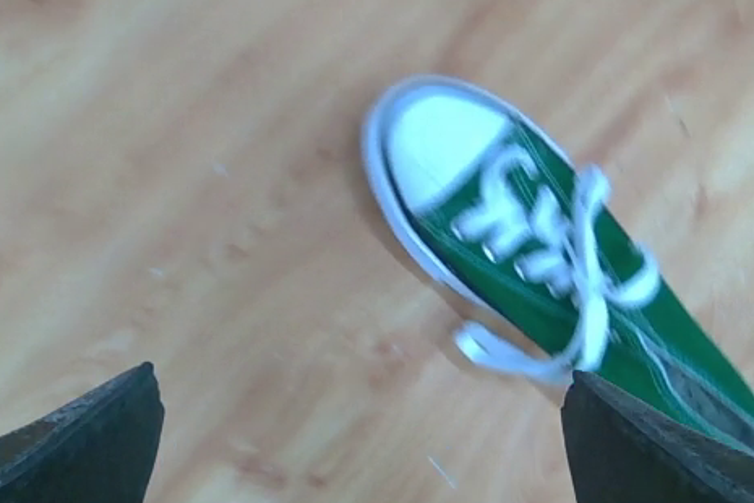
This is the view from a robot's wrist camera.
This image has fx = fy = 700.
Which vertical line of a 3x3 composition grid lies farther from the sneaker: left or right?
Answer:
left
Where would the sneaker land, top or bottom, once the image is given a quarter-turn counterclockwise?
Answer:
top
